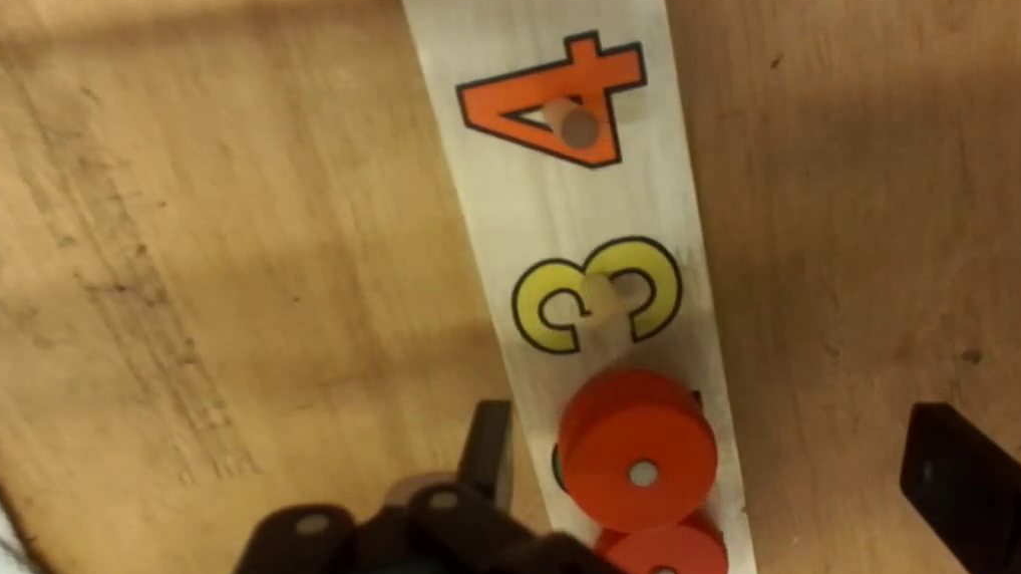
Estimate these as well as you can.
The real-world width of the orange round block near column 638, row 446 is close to 3.5 centimetres.
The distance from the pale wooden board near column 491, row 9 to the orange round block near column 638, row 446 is 10.0 centimetres.
